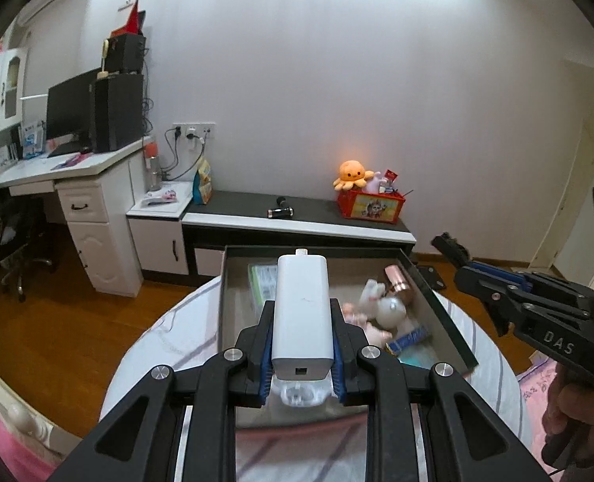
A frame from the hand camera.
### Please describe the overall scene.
The scene shows an indoor room with a wooden floor and pale walls, in which a black gripper holds a white object above an open box of assorted items on a cloth-covered table. A low cabinet with a plush toy and a red container stands against the wall behind it. A white desk with a monitor and black speakers is on the left, and a hand holding another black device is visible on the right.

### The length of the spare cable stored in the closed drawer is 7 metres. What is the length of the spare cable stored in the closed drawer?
The spare cable stored in the closed drawer is 7 metres long.

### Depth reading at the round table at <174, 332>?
The z-distance from the camera to the round table at <174, 332> is 254 mm.

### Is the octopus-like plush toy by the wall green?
No, the octopus-like plush toy is orange.

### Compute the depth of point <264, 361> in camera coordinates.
Seen from the camera, point <264, 361> lies at a depth of 77 mm.

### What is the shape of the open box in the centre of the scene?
The open box is rectangular.

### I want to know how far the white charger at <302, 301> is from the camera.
From the look of it, the white charger at <302, 301> is 94 mm from the camera.

